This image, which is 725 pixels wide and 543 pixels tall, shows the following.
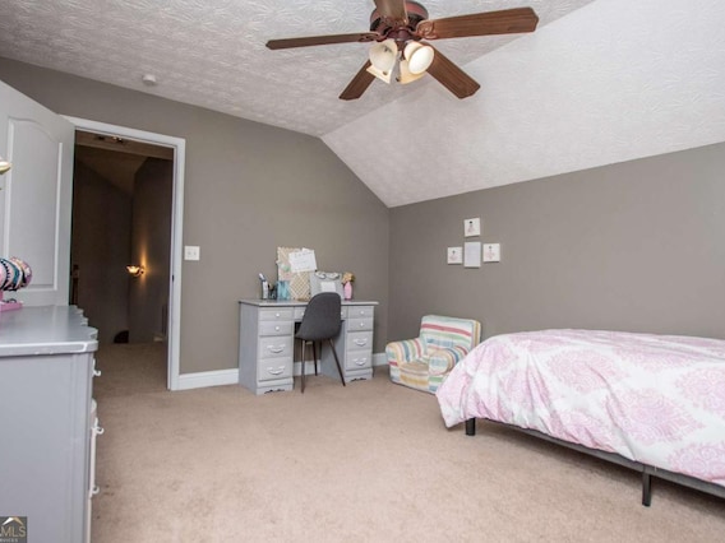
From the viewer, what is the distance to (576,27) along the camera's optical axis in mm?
2381

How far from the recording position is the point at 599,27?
2.33 meters

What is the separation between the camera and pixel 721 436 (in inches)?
66.5

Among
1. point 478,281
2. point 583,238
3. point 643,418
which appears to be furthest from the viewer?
point 478,281

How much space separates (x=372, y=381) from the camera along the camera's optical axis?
13.3 ft

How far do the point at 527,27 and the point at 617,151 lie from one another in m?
1.54

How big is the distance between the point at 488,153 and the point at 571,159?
2.08 feet

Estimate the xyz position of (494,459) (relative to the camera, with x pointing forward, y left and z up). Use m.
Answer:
(2.35, -0.72, -1.02)

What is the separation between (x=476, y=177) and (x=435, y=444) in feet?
7.72

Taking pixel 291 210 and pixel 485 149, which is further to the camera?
pixel 291 210

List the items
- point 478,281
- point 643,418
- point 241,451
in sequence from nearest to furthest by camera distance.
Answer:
point 643,418 → point 241,451 → point 478,281

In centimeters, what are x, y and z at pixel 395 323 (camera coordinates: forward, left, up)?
(488, -37, -58)

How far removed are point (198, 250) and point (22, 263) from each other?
1.69 metres

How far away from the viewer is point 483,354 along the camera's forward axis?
8.39 ft

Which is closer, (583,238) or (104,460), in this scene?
(104,460)

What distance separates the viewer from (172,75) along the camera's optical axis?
3.16m

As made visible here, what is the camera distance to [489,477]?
7.00 ft

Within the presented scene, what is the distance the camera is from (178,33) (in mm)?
2595

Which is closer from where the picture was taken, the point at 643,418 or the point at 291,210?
the point at 643,418

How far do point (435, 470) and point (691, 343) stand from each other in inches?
58.9

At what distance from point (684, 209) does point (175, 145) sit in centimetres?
376

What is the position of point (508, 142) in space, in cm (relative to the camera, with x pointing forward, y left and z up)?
(335, -113, 100)

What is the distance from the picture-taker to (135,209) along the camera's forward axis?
720 cm
